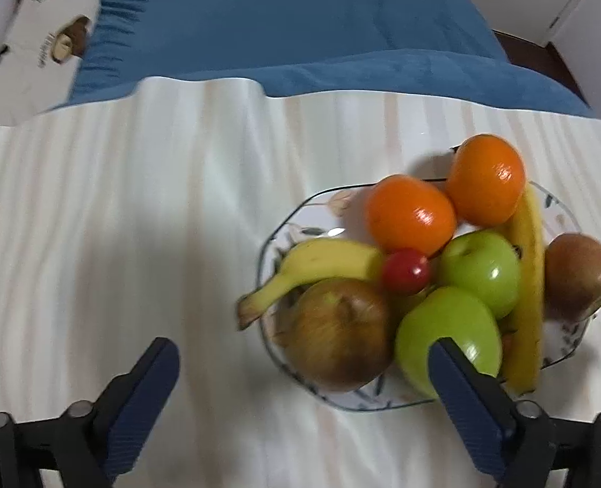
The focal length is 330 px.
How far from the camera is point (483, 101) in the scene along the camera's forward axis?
0.257 metres

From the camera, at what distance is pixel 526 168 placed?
245 millimetres

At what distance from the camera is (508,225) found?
20.6 cm

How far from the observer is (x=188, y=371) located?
0.173m

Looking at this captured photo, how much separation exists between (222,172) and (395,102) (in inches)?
5.73

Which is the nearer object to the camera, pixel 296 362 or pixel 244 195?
pixel 296 362

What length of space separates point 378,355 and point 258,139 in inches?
6.33

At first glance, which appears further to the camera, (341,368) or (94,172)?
(94,172)

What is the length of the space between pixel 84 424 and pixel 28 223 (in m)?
0.236

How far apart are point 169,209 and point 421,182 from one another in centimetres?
16.2

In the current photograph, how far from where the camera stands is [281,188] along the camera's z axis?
0.232 meters

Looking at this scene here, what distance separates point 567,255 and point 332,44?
27.02 inches

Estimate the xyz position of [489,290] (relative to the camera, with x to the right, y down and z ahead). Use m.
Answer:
(0.107, 0.026, 0.163)

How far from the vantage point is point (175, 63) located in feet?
2.063

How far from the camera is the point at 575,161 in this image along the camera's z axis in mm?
243

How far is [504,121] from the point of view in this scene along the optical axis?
25.5cm

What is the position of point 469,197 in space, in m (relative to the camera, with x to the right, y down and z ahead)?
(0.106, -0.029, 0.185)

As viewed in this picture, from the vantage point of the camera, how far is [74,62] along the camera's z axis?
597 millimetres

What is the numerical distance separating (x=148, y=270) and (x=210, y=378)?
0.075 m

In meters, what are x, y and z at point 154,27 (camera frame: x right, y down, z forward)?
(-0.378, -0.562, 0.654)

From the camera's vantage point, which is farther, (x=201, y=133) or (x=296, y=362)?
(x=201, y=133)
